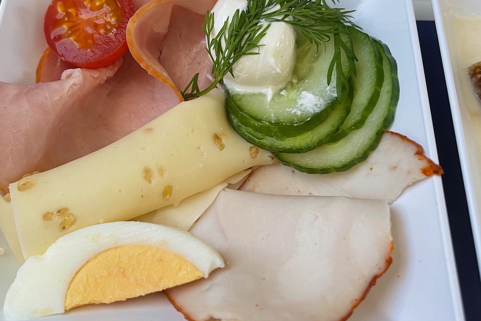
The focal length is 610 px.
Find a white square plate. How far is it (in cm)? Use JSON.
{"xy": [149, 320], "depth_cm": 15.6}
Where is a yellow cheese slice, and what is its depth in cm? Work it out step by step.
Pixel: (133, 173)
Endpoints: (16, 221), (234, 133)
Apparent size = √((234 − 16)² + (221 − 133)²) = 235 px
True size ≈ 6.3 cm
Depth = focal length × true size / apparent size = 610 × 6.3 / 235 = 16.4 cm
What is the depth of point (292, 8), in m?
0.169
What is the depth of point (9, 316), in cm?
15.4
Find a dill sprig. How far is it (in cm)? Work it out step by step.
Pixel: (257, 25)
Endpoints: (207, 45), (348, 17)
Apparent size = √((348 − 207)² + (45 − 17)²) = 144 px
True size ≈ 4.0 cm
Depth = focal length × true size / apparent size = 610 × 4.0 / 144 = 16.9 cm
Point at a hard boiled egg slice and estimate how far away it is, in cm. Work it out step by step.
Pixel: (108, 267)
Endpoints: (7, 292), (210, 246)
Apparent size = √((210 − 7)² + (292 − 246)²) = 208 px
True size ≈ 5.3 cm
Depth = focal length × true size / apparent size = 610 × 5.3 / 208 = 15.5 cm
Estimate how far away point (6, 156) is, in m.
0.165
